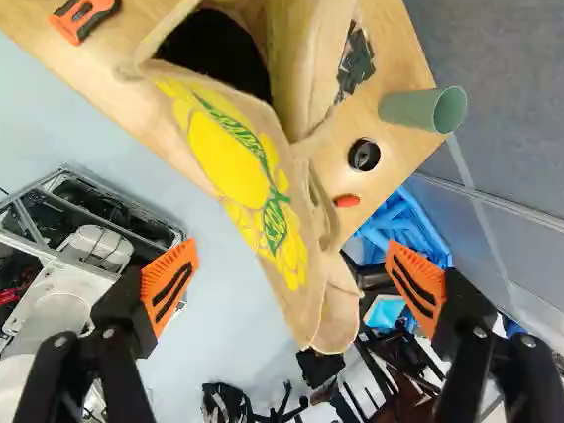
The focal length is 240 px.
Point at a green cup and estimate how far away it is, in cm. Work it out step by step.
Pixel: (421, 109)
Endpoints: (421, 90), (425, 130)
Size in the image = √((425 − 421)² + (130 − 90)²) = 40 px
Physical size ≈ 8.0 cm
Depth = focal length × physical size / size in the image = 240 × 8.0 / 40 = 48.0 cm
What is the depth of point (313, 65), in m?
0.20
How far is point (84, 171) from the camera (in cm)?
94.6
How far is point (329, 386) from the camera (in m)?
2.17
